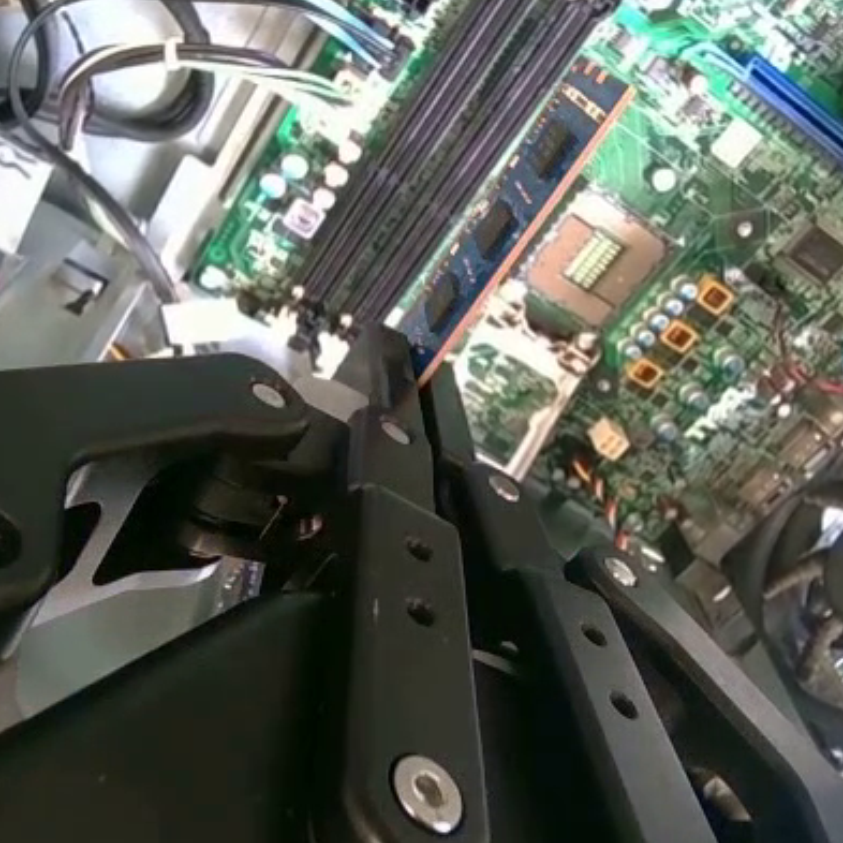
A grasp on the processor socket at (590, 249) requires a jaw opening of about 3.6 centimeters.
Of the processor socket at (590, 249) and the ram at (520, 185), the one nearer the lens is the ram.
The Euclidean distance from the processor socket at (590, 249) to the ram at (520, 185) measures 15.3 centimeters.
